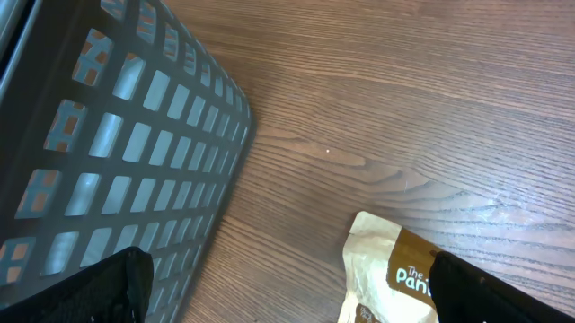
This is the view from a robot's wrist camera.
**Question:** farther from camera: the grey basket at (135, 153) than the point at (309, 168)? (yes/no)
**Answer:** No.

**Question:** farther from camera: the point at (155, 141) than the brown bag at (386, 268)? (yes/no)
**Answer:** No.

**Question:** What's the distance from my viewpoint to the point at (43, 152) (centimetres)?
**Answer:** 13.5cm.

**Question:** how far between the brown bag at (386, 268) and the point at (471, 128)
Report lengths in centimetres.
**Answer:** 16.4cm.

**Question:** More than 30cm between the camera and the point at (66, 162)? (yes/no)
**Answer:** No.

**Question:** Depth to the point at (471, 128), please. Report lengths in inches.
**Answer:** 11.5in.

